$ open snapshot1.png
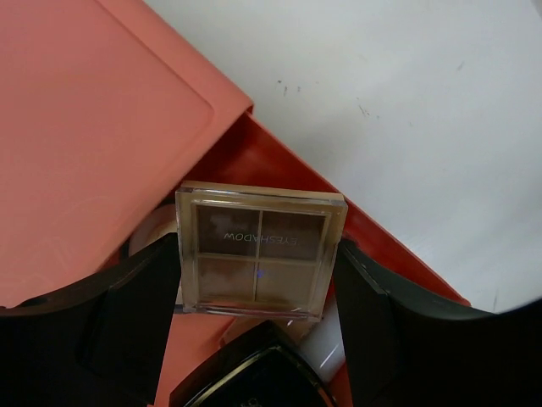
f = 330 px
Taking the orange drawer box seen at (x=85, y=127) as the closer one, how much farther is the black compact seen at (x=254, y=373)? approx. 3.3 cm
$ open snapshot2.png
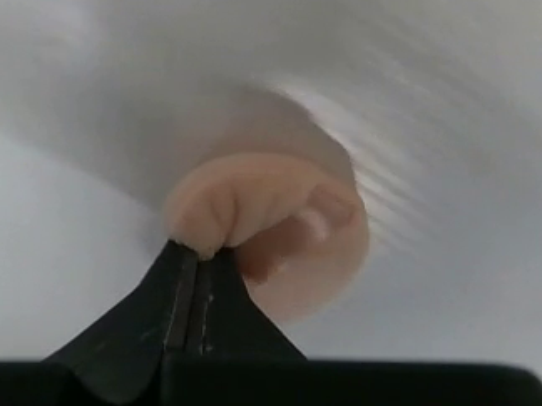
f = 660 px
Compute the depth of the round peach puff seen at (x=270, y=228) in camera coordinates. approx. 15.0 cm
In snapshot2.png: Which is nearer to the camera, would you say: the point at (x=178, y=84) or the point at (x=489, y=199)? the point at (x=178, y=84)
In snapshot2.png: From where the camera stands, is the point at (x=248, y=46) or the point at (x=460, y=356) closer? the point at (x=248, y=46)
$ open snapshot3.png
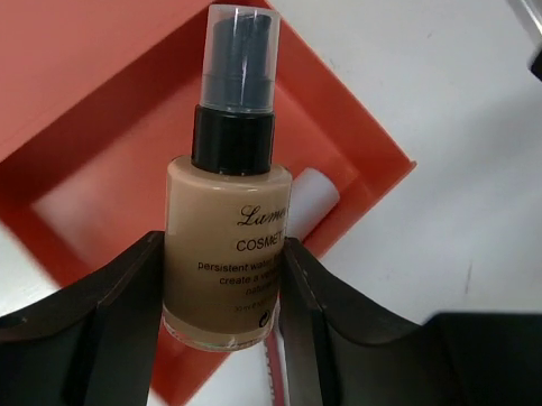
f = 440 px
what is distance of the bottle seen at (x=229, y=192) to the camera approx. 11.6 cm
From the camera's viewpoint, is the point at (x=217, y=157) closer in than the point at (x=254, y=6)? yes
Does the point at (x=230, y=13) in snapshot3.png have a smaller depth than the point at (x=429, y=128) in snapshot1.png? yes
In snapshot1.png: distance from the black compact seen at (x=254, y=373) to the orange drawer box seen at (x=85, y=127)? approx. 12.8 cm
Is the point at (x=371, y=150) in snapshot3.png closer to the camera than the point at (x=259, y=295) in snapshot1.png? no
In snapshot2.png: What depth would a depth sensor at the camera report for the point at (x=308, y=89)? approx. 13.8 cm
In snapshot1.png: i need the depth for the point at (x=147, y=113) approx. 12.4 cm
